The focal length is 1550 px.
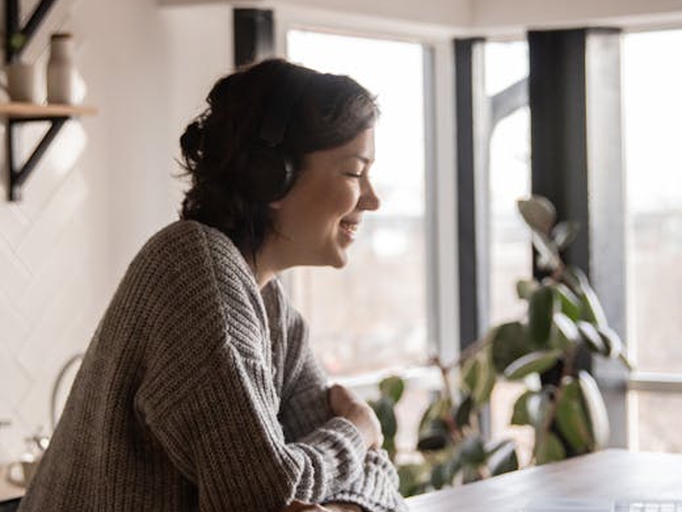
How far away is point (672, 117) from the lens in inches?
170

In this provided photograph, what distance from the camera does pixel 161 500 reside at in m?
1.92

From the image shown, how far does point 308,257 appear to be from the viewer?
214cm

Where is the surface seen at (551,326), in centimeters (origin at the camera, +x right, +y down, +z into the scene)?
(53, 18, 390)

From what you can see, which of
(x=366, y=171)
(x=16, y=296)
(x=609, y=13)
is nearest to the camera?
(x=366, y=171)

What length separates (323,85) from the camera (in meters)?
2.08

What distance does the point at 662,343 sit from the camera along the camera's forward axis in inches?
171

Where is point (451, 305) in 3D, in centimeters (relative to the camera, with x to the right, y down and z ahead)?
(33, 15, 463)

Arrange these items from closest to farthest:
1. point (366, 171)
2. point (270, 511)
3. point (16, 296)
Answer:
point (270, 511)
point (366, 171)
point (16, 296)

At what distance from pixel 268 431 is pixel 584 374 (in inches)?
90.8

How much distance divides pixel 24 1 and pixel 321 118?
162 centimetres

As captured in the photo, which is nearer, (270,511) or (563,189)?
(270,511)

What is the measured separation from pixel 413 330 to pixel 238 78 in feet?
8.18

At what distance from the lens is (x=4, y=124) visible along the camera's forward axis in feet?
11.2

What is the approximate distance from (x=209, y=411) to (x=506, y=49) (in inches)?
117

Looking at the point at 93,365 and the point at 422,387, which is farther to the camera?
the point at 422,387

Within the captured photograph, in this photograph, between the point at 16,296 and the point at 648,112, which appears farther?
the point at 648,112

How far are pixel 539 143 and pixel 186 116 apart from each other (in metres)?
1.10

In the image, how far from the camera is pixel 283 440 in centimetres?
191

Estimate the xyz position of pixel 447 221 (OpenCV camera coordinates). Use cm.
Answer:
(32, -10, 462)

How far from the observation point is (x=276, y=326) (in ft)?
7.17

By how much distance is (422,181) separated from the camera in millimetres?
4580

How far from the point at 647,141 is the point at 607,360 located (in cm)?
63
